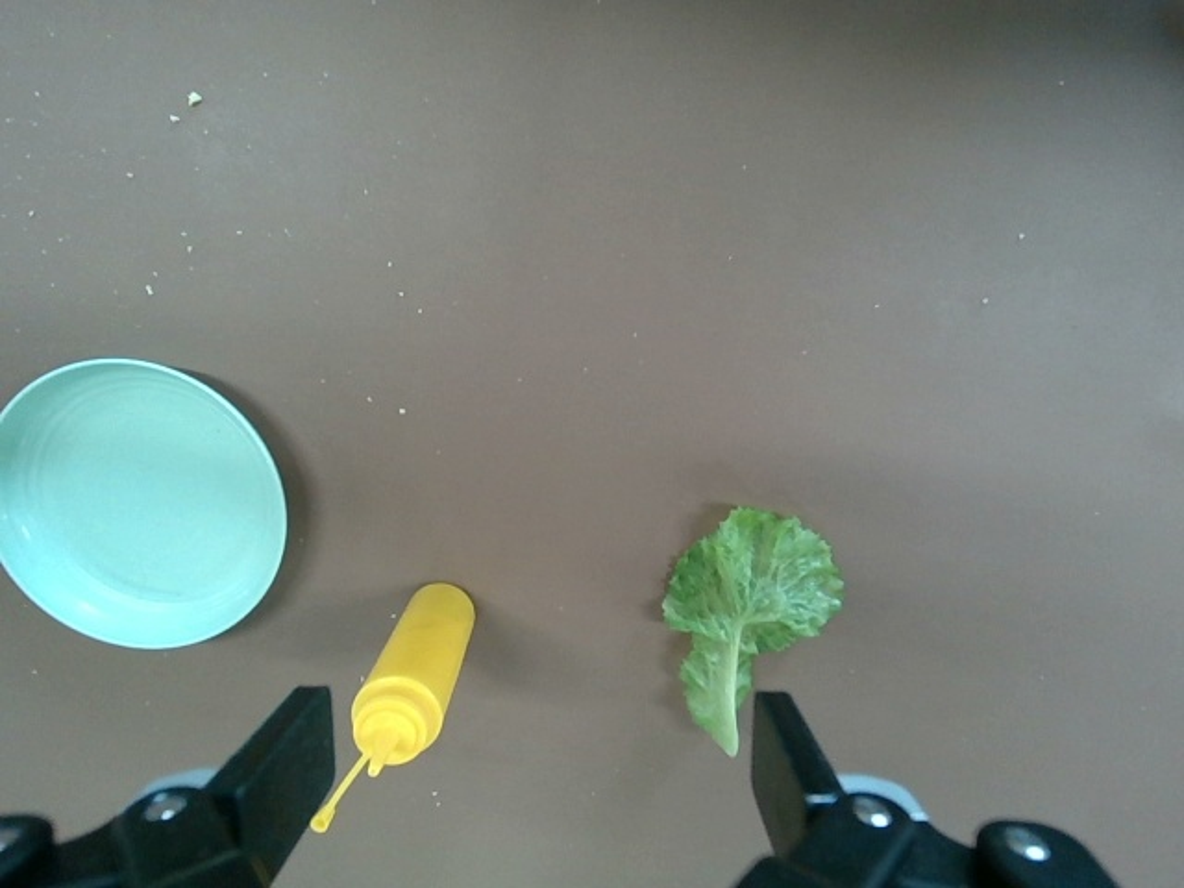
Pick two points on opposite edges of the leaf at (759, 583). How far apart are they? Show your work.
Actual size ≈ 14.5 cm
Edge pixels: (682, 691), (802, 524)
Size in the image = √((802 - 682)² + (691 - 524)²) = 206 px
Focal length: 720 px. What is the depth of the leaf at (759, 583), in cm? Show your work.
Depth = focal length · actual size / size in the image = 720 · 14.5 / 206 = 50.7 cm
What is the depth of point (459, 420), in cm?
48.4
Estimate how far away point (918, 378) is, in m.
0.484
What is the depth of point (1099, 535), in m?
0.510
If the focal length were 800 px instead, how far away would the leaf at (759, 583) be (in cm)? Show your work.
Depth = focal length · actual size / size in the image = 800 · 14.5 / 206 = 56.3 cm
